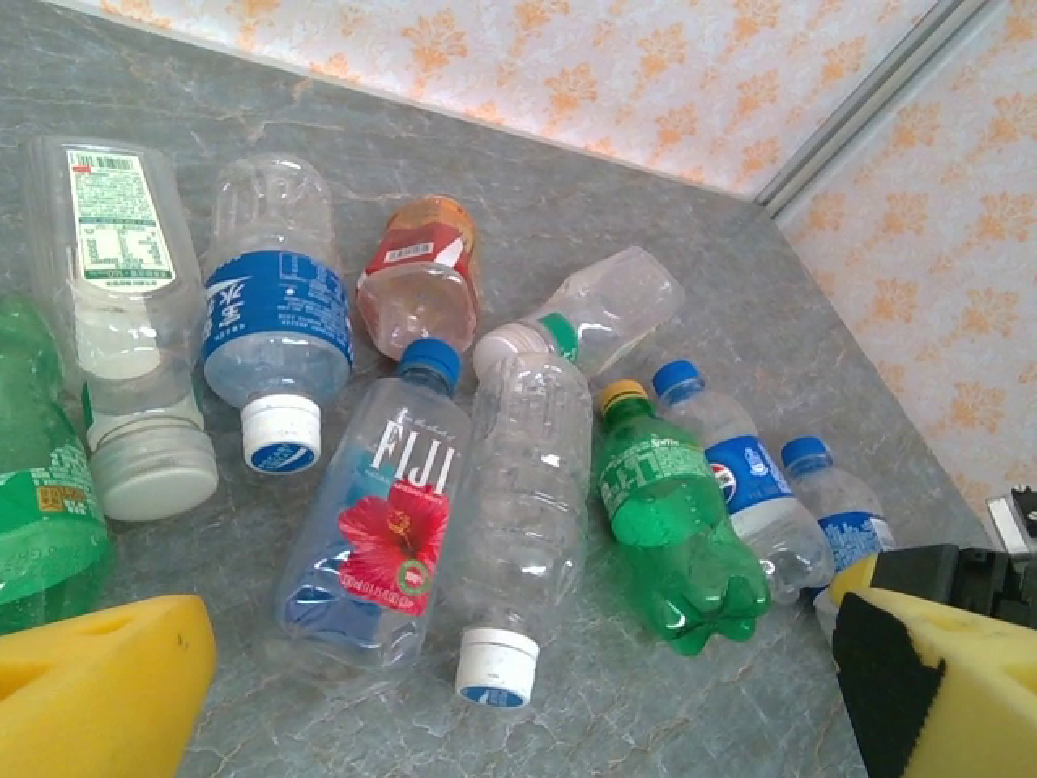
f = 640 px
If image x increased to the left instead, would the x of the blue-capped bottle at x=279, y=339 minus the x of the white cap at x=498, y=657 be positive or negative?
positive
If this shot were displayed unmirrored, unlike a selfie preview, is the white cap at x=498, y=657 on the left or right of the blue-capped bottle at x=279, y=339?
right
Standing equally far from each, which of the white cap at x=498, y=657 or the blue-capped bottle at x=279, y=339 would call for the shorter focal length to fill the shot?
the blue-capped bottle
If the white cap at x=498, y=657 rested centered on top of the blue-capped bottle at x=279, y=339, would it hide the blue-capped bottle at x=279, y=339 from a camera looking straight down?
no
